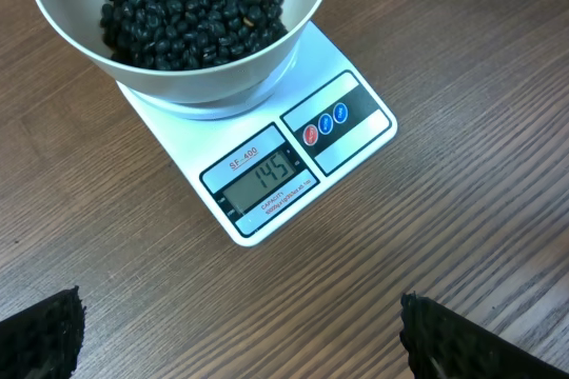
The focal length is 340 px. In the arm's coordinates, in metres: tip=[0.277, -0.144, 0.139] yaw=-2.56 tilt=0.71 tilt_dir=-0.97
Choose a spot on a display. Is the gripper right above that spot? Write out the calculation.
Display: at (272, 173)
Spot straight below the gripper: (251, 292)
Error right in the picture ≈ 0.013 m
Error up in the picture ≈ 0.082 m
Picture right, in the arm's axes = (cos(yaw), sin(yaw)) = (cos(-2.56), sin(-2.56)) = (-0.836, -0.549)
Picture up, in the arm's axes = (-sin(yaw), cos(yaw)) = (0.549, -0.836)
Move = error right * picture right + error up * picture up = 0.013 * (-0.836, -0.549) + 0.082 * (0.549, -0.836) = (0.034, -0.076) m
Goal = tip + move = (0.277, -0.144) + (0.034, -0.076) = (0.311, -0.220) m
Length of the move = sqrt(0.034^2 + (-0.076)^2) = 0.083 m
Lined up (within 0.02 m)? 0.083 >= 0.02, so no
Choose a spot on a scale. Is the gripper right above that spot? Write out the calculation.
Scale: at (265, 145)
Spot straight below the gripper: (251, 292)
Error right in the picture ≈ 0.008 m
Error up in the picture ≈ 0.102 m
Picture right, in the arm's axes = (cos(yaw), sin(yaw)) = (cos(-2.56), sin(-2.56)) = (-0.836, -0.549)
Picture up, in the arm's axes = (-sin(yaw), cos(yaw)) = (0.549, -0.836)
Move = error right * picture right + error up * picture up = 0.008 * (-0.836, -0.549) + 0.102 * (0.549, -0.836) = (0.049, -0.090) m
Goal = tip + move = (0.277, -0.144) + (0.049, -0.090) = (0.326, -0.234) m
Length of the move = sqrt(0.049^2 + (-0.090)^2) = 0.102 m
Lined up (within 0.02 m)? 0.102 >= 0.02, so no
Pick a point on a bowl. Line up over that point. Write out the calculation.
Bowl: at (197, 85)
Spot straight below the gripper: (251, 292)
Error right in the picture ≈ -0.029 m
Error up in the picture ≈ 0.107 m
Picture right, in the arm's axes = (cos(yaw), sin(yaw)) = (cos(-2.56), sin(-2.56)) = (-0.836, -0.549)
Picture up, in the arm's axes = (-sin(yaw), cos(yaw)) = (0.549, -0.836)
Move = error right * picture right + error up * picture up = -0.029 * (-0.836, -0.549) + 0.107 * (0.549, -0.836) = (0.083, -0.074) m
Goal = tip + move = (0.277, -0.144) + (0.083, -0.074) = (0.360, -0.218) m
Length of the move = sqrt(0.083^2 + (-0.074)^2) = 0.111 m
Already lined up (within 0.02 m)? 0.111 >= 0.02, so no
